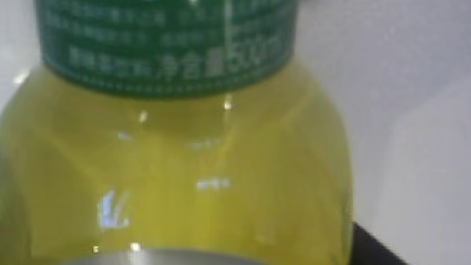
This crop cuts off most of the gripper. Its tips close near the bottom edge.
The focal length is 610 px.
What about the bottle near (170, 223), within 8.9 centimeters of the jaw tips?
Yes
